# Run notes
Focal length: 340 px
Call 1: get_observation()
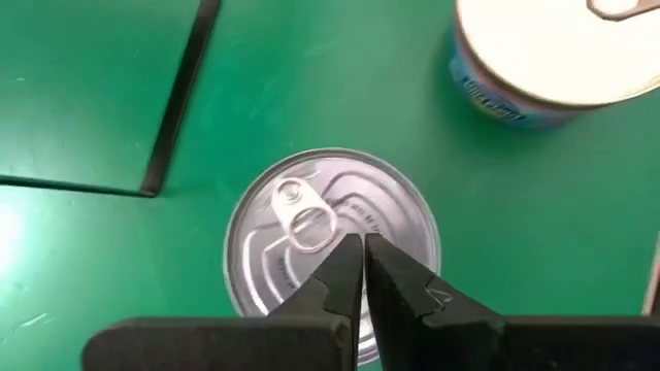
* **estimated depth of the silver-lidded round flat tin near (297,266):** 5.2 in
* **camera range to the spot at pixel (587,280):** 5.8 in
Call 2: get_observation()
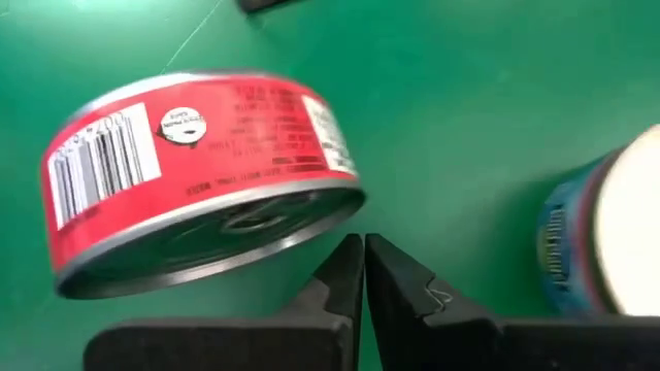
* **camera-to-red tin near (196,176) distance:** 2.5 in
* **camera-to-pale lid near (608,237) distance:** 3.7 in
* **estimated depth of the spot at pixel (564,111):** 5.8 in
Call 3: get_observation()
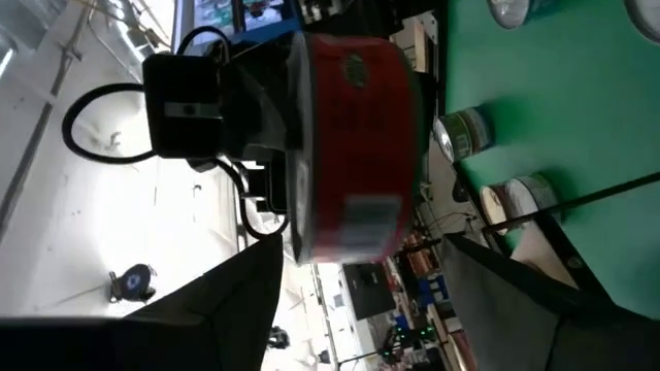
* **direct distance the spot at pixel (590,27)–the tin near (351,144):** 13.1 in
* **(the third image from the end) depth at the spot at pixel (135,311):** 6.9 in
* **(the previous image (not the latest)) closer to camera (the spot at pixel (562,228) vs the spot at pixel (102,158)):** the spot at pixel (102,158)
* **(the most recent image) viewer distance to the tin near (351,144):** 3.6 in
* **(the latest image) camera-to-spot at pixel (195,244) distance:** 139.5 in
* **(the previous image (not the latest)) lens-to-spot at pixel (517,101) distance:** 5.9 in
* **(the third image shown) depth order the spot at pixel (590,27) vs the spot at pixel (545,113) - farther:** the spot at pixel (545,113)
